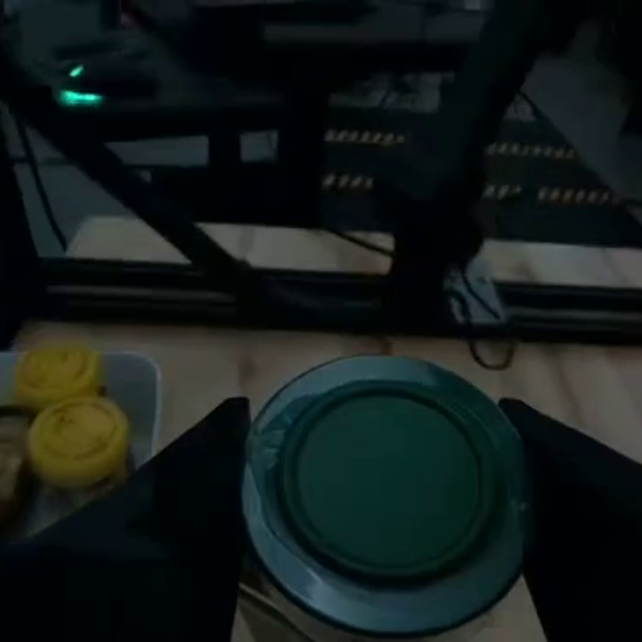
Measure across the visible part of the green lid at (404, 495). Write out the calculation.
Actual size ≈ 4.3 cm
Endpoints: (243, 495), (526, 495)
Size in pixels = 526 - 243 = 283 px
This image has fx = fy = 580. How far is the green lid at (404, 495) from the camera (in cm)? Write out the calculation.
Distance = focal length * actual size / size in pixels = 580 * 4.3 / 283 = 8.8 cm
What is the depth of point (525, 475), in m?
0.09
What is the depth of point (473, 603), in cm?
7.8
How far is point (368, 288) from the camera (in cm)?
57.7
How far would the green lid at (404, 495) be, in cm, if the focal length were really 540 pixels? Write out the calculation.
Distance = focal length * actual size / size in pixels = 540 * 4.3 / 283 = 8.2 cm
